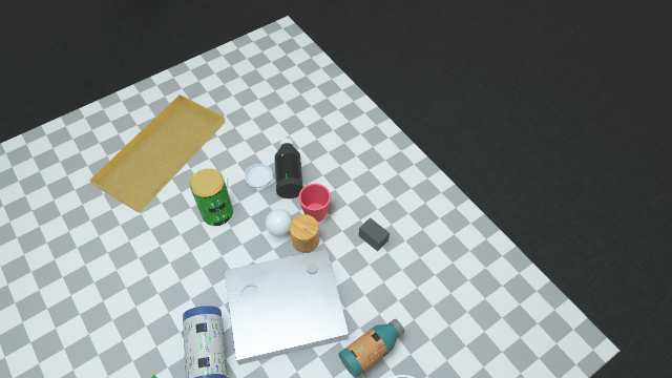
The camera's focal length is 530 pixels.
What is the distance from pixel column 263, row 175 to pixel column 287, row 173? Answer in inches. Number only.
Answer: 3.4
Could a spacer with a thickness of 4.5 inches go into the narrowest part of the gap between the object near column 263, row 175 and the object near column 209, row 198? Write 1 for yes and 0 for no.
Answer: 0
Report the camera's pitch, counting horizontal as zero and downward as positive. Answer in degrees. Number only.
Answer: 57
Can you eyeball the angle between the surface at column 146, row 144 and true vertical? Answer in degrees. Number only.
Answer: 90
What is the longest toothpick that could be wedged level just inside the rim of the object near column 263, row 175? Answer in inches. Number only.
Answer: 2.3
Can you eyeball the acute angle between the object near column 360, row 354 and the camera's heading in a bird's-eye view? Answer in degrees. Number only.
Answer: 53
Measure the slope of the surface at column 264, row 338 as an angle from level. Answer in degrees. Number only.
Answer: 0
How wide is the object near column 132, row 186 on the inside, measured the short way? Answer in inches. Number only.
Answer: 5.1
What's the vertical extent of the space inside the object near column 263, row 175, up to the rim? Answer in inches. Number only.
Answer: 0.4
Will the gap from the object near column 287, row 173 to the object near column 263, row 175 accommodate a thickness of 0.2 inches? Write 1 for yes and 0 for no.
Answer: 1
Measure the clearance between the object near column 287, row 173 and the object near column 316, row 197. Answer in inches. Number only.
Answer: 0.7
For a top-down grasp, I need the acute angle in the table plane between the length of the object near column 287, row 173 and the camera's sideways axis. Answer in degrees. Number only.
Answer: 84
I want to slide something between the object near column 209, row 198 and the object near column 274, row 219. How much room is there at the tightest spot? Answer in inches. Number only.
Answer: 3.1
